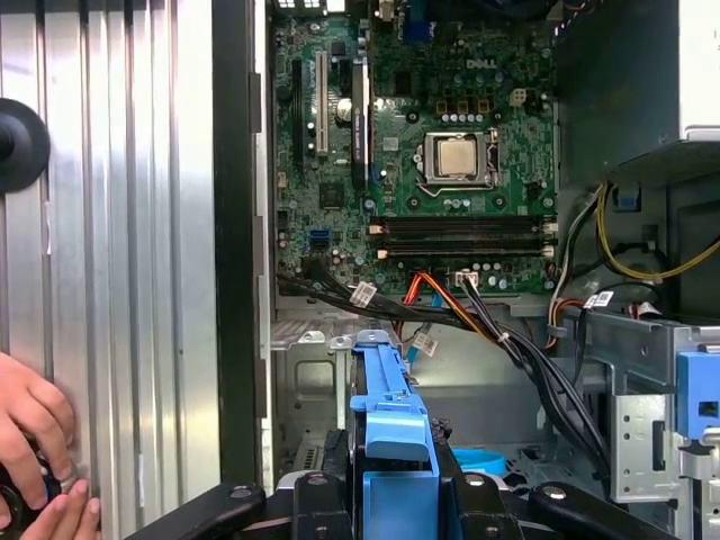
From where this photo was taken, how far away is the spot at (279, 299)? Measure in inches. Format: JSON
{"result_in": 15.3}
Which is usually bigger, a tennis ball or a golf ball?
A tennis ball
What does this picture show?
It shows the inside of an open desktop computer with a green circuit board, seen from above a black and blue gripper, with a person's hand at the left edge.
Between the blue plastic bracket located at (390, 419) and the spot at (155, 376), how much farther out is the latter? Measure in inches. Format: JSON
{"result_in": 10.8}
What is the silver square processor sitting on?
The green circuit board
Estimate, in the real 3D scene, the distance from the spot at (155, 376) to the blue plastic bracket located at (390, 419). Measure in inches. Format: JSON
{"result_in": 13.4}
